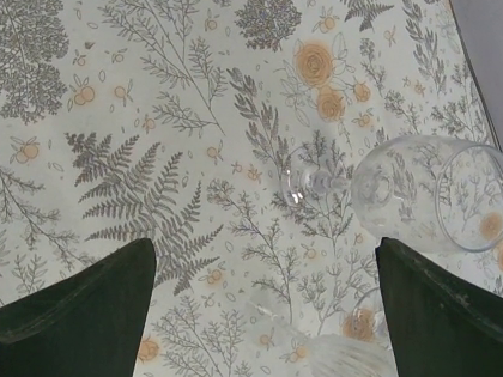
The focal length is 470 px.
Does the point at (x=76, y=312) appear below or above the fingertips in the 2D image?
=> below
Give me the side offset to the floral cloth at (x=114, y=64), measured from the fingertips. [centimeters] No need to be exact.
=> left: 12
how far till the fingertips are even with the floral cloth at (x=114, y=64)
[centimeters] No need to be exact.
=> 23
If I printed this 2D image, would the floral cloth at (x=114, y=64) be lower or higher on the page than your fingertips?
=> higher
